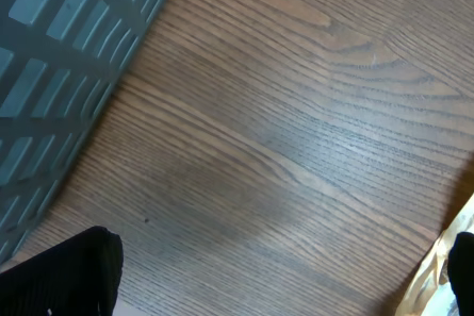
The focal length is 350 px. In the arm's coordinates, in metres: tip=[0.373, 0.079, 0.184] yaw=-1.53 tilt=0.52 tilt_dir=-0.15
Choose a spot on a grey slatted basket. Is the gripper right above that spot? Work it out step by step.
Grey slatted basket: at (10, 27)
Going straight down, the gripper lands at: (257, 178)
Offset right in the picture ≈ -0.091 m
Offset up in the picture ≈ 0.069 m
Picture right, in the arm's axes = (cos(yaw), sin(yaw)) = (cos(-1.53), sin(-1.53)) = (0.041, -0.999)
Picture up, in the arm's axes = (-sin(yaw), cos(yaw)) = (0.999, 0.041)
Move = offset right · picture right + offset up · picture up = -0.091 · (0.041, -0.999) + 0.069 · (0.999, 0.041) = (0.065, 0.094) m
Goal = tip + move = (0.373, 0.079) + (0.065, 0.094) = (0.438, 0.173) m
Length of the move = √(0.065² + 0.094²) = 0.114 m
Lined up (within 0.02 m)? 0.114 ≥ 0.02, so no
